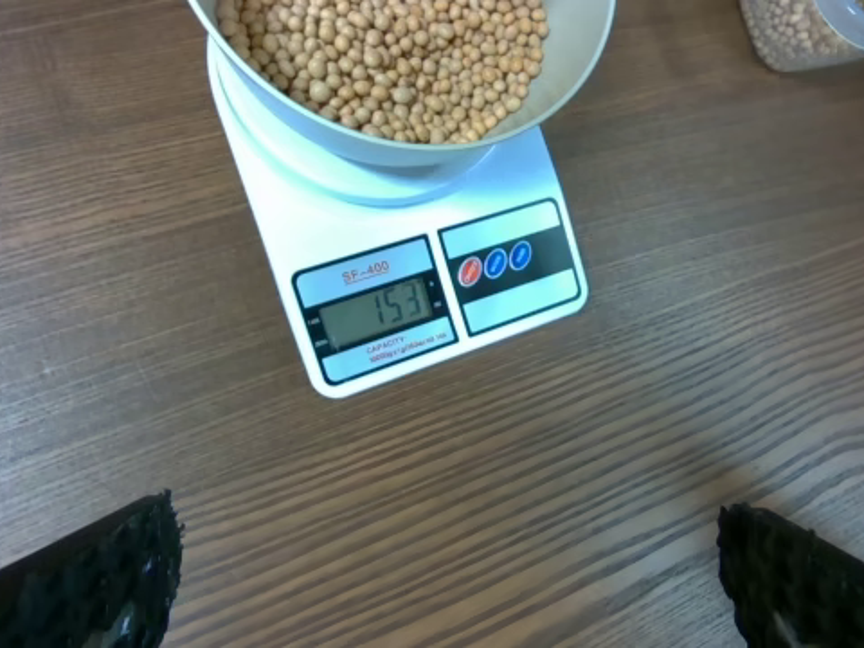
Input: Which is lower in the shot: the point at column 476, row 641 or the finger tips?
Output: the point at column 476, row 641
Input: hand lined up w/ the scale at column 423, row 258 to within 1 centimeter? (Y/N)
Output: N
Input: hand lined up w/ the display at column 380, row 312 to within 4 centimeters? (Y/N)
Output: N
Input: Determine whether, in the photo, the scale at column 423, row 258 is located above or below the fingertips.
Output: above
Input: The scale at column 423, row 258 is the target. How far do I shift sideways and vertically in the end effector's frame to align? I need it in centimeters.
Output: left by 2.0, down by 2.4
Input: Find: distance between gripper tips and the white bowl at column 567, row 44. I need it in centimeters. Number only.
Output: 22.7
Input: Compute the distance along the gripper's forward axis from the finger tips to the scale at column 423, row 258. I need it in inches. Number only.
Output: 7.9
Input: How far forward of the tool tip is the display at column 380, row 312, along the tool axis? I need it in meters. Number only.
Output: 0.183
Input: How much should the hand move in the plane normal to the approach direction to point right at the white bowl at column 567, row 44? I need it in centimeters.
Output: right by 4.5, up by 7.1
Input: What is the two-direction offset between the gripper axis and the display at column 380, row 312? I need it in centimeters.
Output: left by 4.0, down by 4.5
